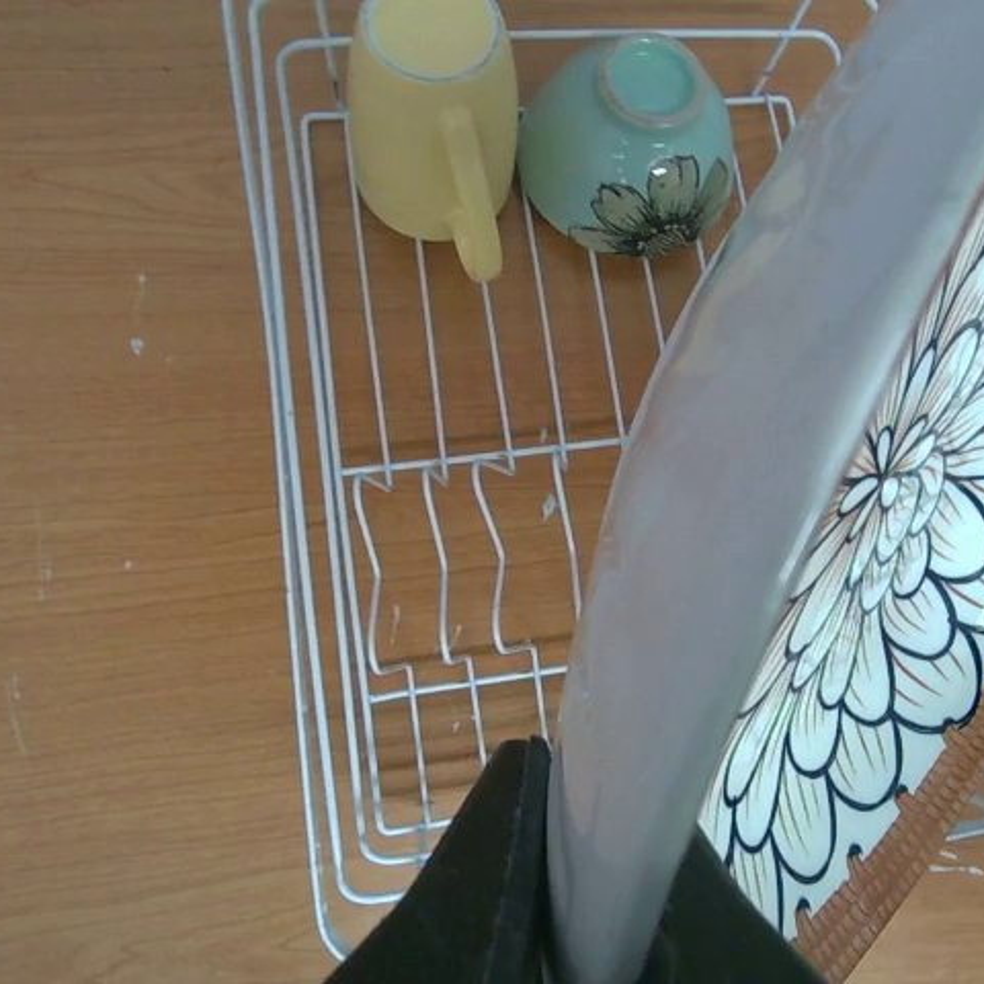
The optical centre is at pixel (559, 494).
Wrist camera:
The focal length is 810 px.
What is the 3D position of the yellow cup relative to the camera, given as x, y, z in mm with axes x right, y forward, z up?
(-51, 317, 168)
